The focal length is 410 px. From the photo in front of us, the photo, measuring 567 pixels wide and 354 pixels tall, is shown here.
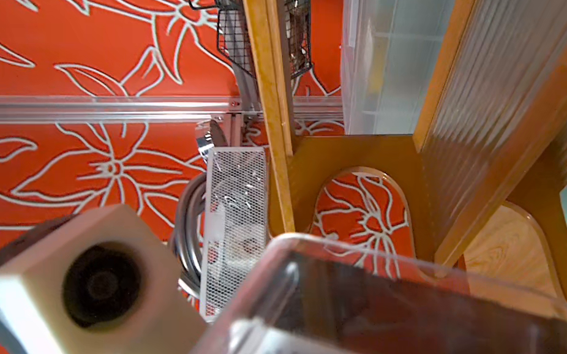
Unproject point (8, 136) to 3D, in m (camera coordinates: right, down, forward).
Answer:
(-0.493, -0.069, 0.921)

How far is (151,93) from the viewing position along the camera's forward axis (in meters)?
0.890

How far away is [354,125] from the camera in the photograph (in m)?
0.514

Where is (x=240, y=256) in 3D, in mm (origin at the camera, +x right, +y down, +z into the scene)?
(-55, 108, 632)

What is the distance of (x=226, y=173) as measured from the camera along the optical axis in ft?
2.233

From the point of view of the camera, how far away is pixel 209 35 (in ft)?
2.441

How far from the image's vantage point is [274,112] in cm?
23.1

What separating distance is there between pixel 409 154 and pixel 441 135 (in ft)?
0.239

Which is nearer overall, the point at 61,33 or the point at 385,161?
the point at 385,161

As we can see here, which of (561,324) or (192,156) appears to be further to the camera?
(192,156)

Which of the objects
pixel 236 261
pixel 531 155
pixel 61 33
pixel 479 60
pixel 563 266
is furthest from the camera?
pixel 61 33

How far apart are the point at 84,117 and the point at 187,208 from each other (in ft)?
1.257

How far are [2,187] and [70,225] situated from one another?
848 millimetres

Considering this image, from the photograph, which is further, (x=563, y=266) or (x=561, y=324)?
(x=563, y=266)

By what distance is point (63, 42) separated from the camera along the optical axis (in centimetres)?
78.0

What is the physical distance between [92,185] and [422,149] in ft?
2.181

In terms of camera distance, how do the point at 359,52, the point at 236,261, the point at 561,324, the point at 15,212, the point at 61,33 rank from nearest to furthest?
the point at 561,324
the point at 359,52
the point at 236,261
the point at 61,33
the point at 15,212

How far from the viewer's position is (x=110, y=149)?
35.20 inches

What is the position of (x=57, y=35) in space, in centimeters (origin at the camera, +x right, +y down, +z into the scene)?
(-34.3, -20.9, 76.9)

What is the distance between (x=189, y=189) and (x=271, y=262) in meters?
0.604

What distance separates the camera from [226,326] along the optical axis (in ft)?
0.224

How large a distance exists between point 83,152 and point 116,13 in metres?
0.285

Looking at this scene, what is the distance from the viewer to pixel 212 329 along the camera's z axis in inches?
2.70
